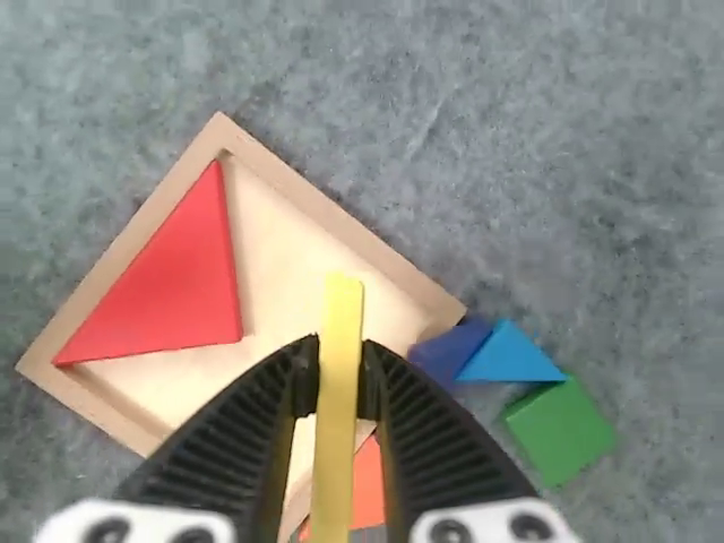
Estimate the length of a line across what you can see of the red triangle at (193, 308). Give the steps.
Physical span: about 4.9 cm
Edges: (133, 260), (235, 342)
Span in pixels = sqrt((235 - 133)^2 + (342 - 260)^2) = 131 px
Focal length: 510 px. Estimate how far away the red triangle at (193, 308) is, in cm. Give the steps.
Depth = focal length * physical span / span in pixels = 510 * 4.9 / 131 = 19.1 cm
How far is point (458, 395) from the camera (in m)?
0.217
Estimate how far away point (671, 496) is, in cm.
22.4
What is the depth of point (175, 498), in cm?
7.6
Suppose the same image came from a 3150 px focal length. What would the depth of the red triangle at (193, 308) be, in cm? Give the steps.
Depth = focal length * physical span / span in pixels = 3150 * 4.9 / 131 = 117.8 cm
